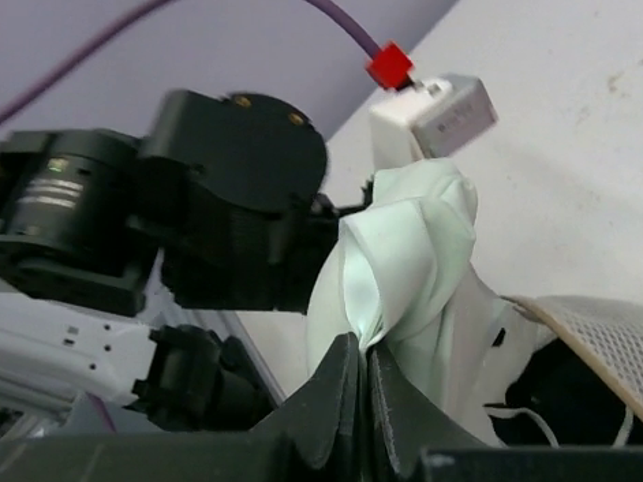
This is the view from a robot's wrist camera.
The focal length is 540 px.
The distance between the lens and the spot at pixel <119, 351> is 453mm.
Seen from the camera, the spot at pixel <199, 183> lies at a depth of 194mm.
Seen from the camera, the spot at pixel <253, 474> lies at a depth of 33mm.
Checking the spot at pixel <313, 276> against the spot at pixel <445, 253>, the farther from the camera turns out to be the spot at pixel <313, 276>.
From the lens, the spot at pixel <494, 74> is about 622mm away.
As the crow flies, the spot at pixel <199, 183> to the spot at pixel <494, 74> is 524mm.
